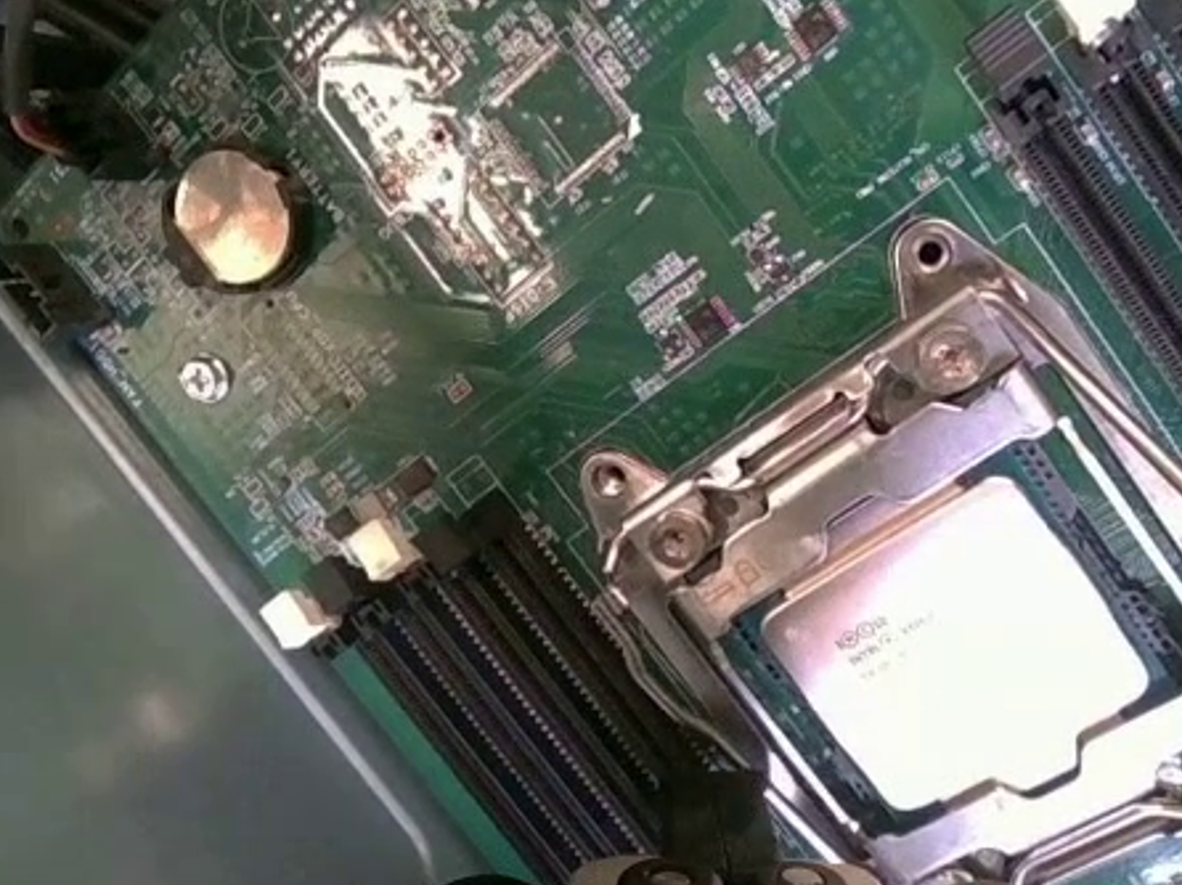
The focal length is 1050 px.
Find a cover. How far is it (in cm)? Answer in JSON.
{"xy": [913, 459], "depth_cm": 14.0}
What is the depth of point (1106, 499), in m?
0.139
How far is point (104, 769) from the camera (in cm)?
13.9
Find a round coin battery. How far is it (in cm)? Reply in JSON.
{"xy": [229, 213], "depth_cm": 15.6}
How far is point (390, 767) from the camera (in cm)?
18.0
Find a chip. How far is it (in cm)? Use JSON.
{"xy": [981, 642], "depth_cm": 14.5}
